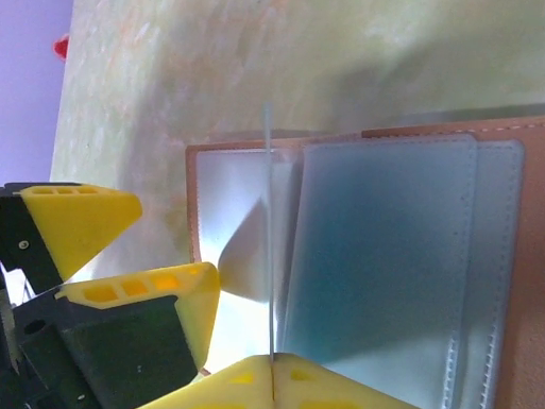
**Question:** Is it pixel 10,100 or the card holder at 390,266 that's farther from the camera?
**Answer:** pixel 10,100

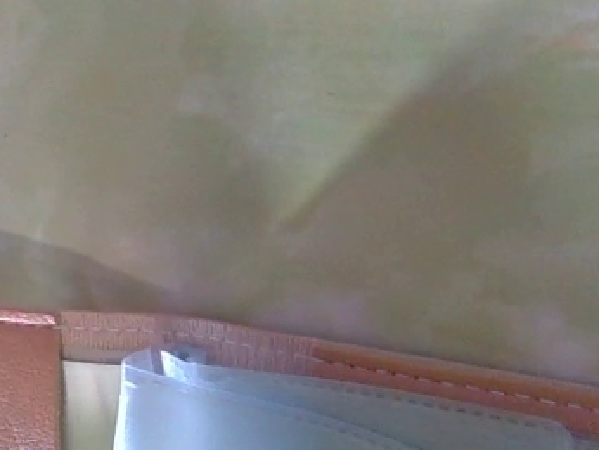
**Question:** Is it pixel 253,25 or pixel 49,291 that's farther from the camera?
**Answer:** pixel 49,291

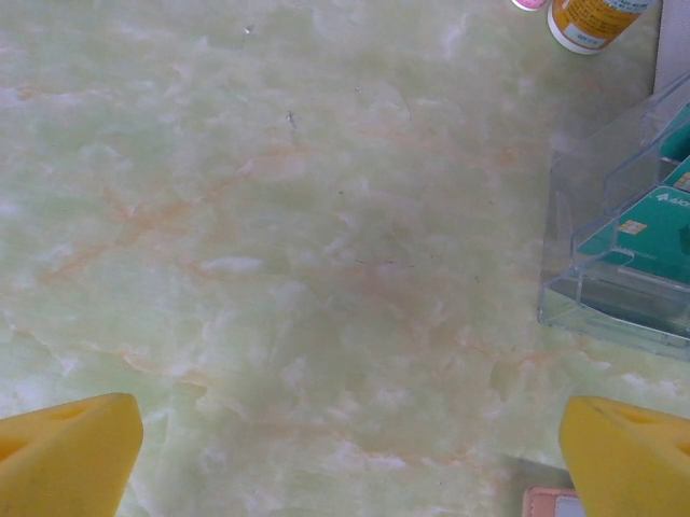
**Question:** Is it pixel 133,47 or the orange-labelled bottle at 588,16 that's farther from the camera?
**Answer:** the orange-labelled bottle at 588,16

